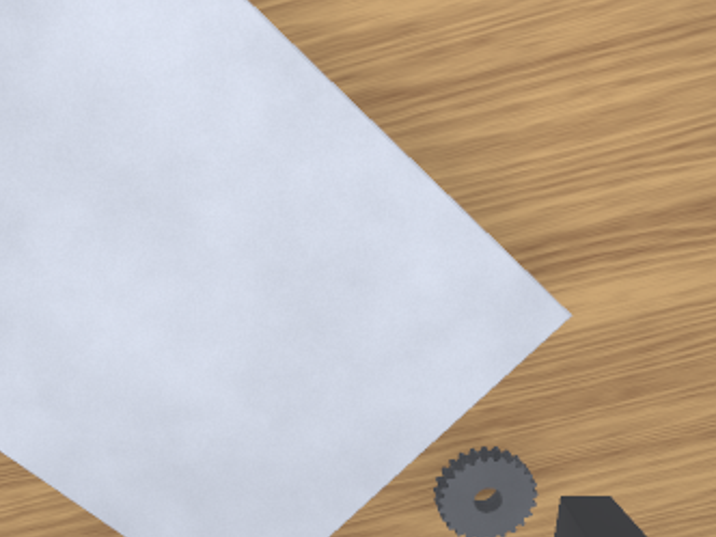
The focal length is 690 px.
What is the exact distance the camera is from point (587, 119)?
0.23 metres

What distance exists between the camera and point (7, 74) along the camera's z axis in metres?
0.18

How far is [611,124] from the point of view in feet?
0.76

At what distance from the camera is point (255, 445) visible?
22.3cm

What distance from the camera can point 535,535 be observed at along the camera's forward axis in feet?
0.91

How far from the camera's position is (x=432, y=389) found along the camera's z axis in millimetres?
226

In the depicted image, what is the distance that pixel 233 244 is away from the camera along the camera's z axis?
203 mm

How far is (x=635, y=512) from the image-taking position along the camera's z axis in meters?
0.28

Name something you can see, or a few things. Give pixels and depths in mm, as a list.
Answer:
- gear (479,477): 256 mm
- box (154,246): 199 mm
